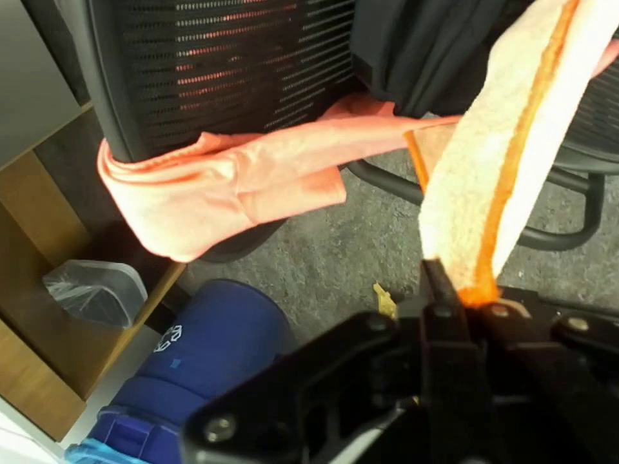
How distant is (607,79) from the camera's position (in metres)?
0.65

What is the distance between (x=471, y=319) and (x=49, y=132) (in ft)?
5.70

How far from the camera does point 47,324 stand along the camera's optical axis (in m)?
2.10

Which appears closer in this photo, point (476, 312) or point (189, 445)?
point (189, 445)

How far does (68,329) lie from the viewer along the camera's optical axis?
2.15 meters

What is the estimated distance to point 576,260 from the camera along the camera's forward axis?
143.7 centimetres

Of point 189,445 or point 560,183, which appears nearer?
point 189,445

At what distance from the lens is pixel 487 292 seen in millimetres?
138

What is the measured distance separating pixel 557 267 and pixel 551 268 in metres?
0.02

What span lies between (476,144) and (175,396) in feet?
6.06

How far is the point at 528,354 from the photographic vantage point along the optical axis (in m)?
0.10

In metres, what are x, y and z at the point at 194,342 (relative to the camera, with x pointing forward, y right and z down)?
(1.996, -0.469, 0.456)

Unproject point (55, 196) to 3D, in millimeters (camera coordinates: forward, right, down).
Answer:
(2259, -1146, -160)

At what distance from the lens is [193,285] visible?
95.49 inches

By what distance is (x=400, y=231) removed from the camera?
1662mm

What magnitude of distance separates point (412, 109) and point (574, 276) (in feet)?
4.53

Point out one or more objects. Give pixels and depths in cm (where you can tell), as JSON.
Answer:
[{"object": "shirt", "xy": [214, 186], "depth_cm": 36.4}, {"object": "mesh backrest", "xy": [233, 58]}, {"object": "orange-edged cloth", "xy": [485, 180]}]

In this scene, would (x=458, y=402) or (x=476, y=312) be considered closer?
(x=458, y=402)
